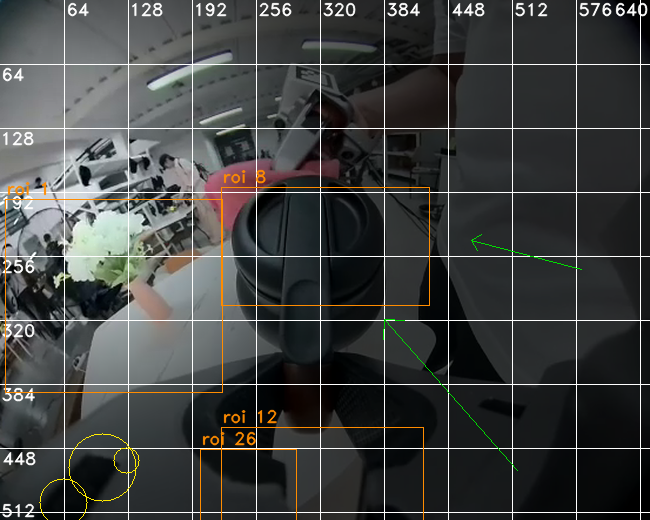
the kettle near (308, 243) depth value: 10 cm
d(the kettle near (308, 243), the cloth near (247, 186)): 11 cm
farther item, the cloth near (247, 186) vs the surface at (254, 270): The cloth near (247, 186)
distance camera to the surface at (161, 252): 176 cm
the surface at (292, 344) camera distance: 8 cm
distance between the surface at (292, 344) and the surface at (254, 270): 4 cm
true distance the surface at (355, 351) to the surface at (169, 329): 41 cm
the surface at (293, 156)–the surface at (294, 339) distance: 17 cm
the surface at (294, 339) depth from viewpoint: 8 cm
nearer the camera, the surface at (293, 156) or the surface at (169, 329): The surface at (293, 156)
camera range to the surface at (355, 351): 24 cm
